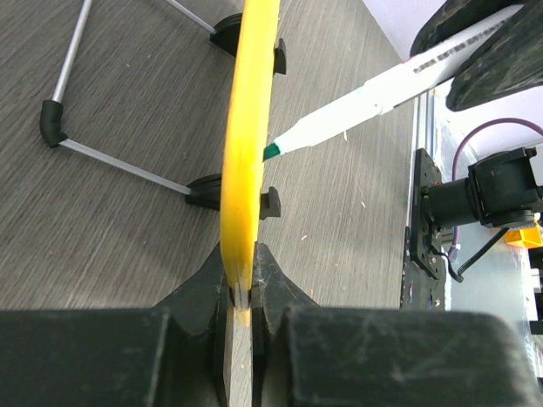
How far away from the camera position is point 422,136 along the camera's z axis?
0.64m

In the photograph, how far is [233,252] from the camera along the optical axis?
0.07m

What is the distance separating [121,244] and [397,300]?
33.9 centimetres

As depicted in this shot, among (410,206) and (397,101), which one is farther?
(410,206)

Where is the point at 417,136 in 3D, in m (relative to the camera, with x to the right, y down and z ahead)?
(0.234, -0.108, 0.623)

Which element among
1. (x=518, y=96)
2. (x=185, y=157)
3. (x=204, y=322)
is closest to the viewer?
(x=204, y=322)

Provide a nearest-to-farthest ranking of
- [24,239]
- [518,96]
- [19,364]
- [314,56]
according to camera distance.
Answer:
[19,364]
[24,239]
[314,56]
[518,96]

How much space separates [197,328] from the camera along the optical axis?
2.60 inches

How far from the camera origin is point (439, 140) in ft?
2.27

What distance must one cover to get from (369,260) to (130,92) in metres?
0.30

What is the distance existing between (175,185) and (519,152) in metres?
0.41

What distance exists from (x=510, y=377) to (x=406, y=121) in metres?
0.62

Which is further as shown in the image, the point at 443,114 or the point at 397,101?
the point at 443,114

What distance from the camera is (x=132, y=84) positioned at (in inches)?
9.86

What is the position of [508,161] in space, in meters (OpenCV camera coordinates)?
(0.281, -0.050, 0.464)

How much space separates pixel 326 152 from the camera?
0.41m

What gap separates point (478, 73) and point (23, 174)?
0.20 metres

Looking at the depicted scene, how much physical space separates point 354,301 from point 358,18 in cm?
42.2

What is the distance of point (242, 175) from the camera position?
0.187 feet

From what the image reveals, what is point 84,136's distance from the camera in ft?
0.71

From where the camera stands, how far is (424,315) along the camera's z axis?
0.04 meters

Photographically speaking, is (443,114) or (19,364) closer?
(19,364)

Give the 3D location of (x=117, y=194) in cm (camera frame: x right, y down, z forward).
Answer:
(-9.4, -0.5, 22.3)
